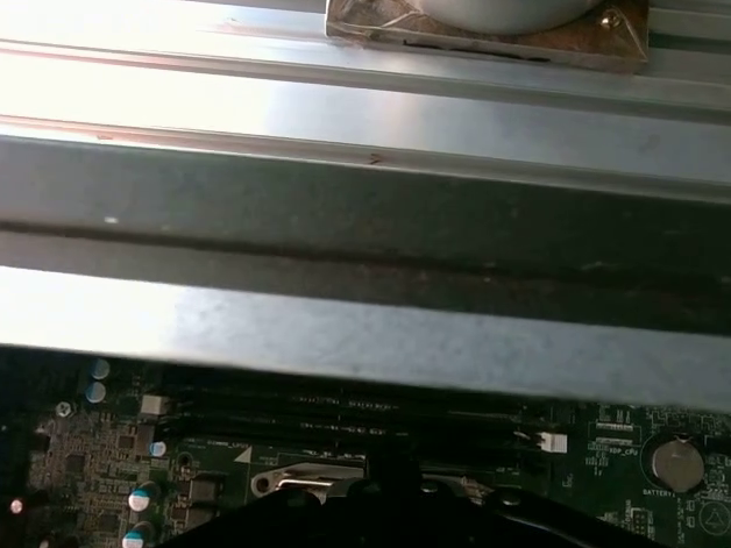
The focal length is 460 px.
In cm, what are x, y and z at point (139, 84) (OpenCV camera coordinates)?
(-11.2, -9.4, 22.7)

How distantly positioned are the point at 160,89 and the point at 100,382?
14.3cm

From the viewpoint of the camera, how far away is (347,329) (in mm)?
40

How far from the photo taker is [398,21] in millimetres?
227

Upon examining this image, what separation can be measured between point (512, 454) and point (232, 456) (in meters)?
0.110

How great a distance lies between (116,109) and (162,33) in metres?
0.046

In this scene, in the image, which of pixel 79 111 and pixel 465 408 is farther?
pixel 79 111

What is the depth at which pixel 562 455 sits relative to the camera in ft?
0.599

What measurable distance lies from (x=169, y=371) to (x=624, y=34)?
0.855ft

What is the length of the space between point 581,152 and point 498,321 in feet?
0.715

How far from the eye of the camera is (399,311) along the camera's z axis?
1.59 inches

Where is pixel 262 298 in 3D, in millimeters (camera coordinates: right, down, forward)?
(-9, 2, 40)

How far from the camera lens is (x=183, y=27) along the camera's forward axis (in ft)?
0.764

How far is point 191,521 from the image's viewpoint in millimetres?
171

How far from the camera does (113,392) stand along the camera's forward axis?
0.596 feet

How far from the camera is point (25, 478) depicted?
17.6 cm

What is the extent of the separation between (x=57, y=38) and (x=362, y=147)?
0.536ft

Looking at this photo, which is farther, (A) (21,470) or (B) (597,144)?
(B) (597,144)

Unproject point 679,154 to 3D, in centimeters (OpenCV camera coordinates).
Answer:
(15.4, -5.9, 22.7)

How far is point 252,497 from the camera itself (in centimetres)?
17.8

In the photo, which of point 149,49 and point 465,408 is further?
point 149,49
